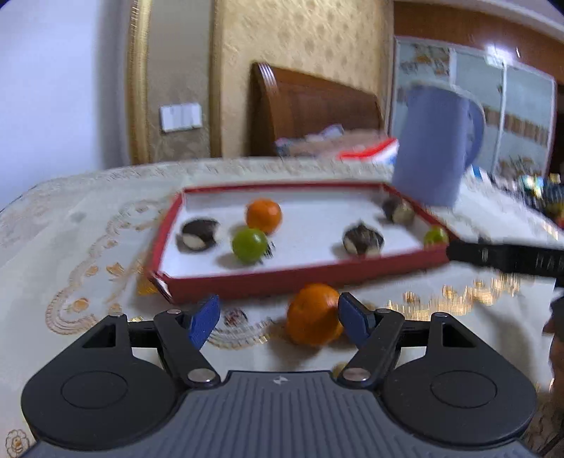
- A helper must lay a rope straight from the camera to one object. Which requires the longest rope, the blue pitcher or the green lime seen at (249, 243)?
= the blue pitcher
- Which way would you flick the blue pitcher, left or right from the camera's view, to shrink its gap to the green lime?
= left
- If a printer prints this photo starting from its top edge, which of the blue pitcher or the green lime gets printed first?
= the blue pitcher
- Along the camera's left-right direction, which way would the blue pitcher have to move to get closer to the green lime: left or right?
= left
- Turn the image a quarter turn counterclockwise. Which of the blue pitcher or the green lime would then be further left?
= the blue pitcher
